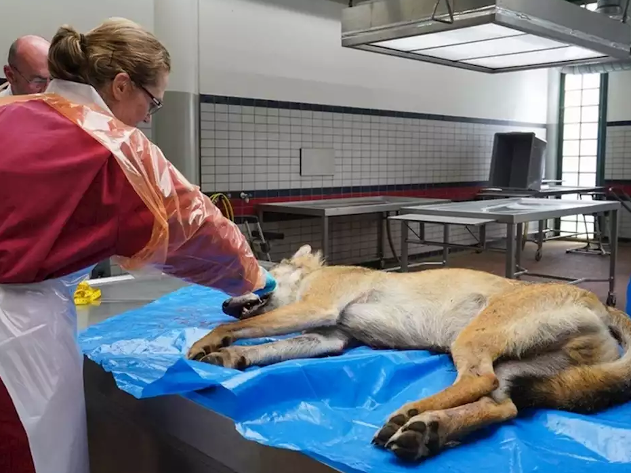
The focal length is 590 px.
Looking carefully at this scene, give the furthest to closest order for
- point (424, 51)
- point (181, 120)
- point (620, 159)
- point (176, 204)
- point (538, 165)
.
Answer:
point (620, 159) > point (538, 165) > point (181, 120) > point (424, 51) > point (176, 204)

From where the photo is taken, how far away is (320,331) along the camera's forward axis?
1.79m

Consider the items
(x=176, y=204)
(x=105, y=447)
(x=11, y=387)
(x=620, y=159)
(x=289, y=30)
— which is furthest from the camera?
(x=620, y=159)

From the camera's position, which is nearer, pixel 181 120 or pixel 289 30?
pixel 181 120

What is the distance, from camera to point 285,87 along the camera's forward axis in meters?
5.54

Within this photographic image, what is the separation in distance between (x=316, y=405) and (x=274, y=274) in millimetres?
882

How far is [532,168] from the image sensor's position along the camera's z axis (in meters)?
7.39

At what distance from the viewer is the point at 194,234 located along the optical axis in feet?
4.43

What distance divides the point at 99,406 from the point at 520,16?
234cm

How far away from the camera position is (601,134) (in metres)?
9.14

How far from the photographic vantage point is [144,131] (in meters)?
4.42

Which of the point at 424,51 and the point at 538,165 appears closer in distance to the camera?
the point at 424,51

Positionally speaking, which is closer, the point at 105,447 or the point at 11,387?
the point at 11,387

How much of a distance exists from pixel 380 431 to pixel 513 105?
843 cm

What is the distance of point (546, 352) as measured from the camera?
146 cm

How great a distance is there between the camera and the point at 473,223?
14.4ft

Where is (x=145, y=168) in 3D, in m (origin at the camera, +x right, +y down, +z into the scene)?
(-0.35, -0.14, 1.18)

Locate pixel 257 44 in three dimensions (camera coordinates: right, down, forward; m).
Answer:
(-0.52, -1.72, 5.27)

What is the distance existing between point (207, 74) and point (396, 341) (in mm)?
3764

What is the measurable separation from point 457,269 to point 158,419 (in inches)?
43.1

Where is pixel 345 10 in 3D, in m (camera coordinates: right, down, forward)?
(0.15, -1.13, 2.99)

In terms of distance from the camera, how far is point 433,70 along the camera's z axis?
7.21 m

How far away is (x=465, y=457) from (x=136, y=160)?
2.72 feet
